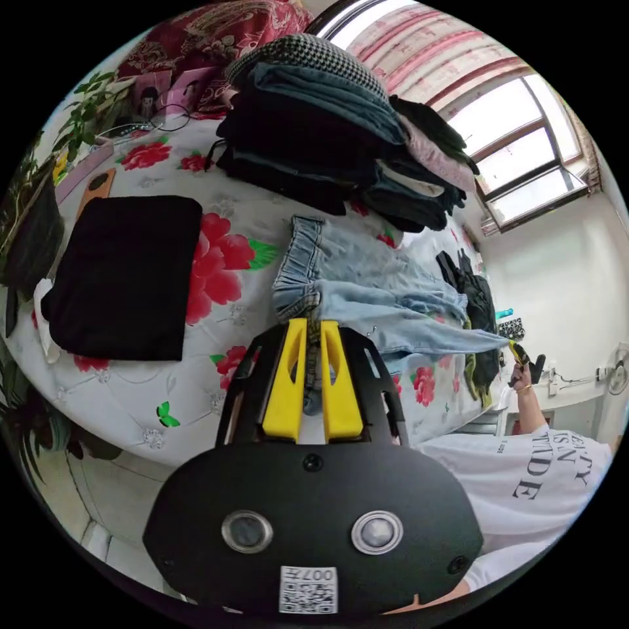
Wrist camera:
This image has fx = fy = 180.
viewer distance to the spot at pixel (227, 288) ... 25.3 cm.
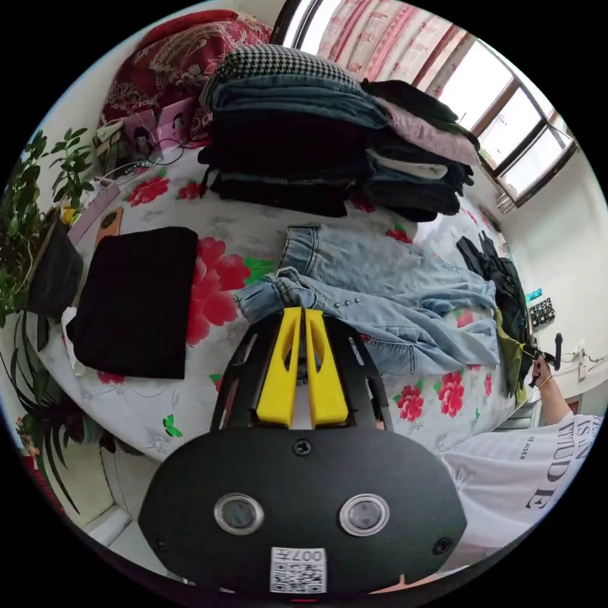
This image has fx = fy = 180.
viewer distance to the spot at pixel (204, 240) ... 28.1 cm.
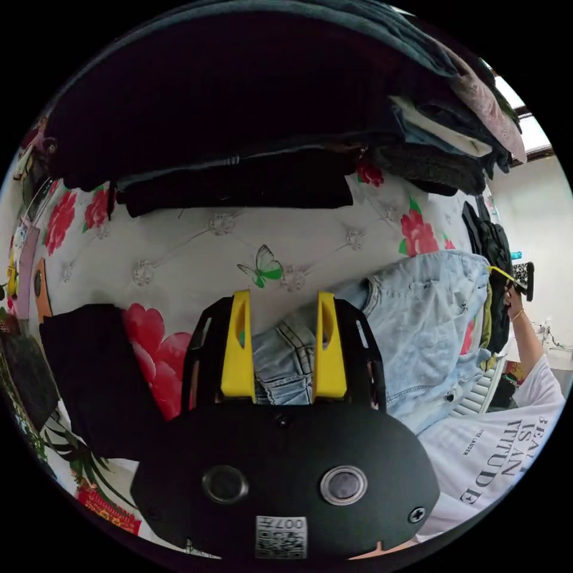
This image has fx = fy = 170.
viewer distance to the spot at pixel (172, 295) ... 15.8 cm.
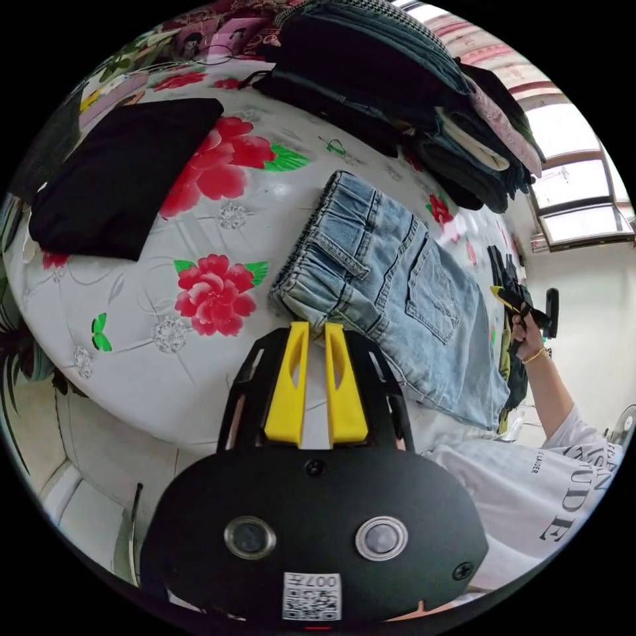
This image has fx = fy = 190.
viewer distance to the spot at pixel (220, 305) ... 15.1 cm.
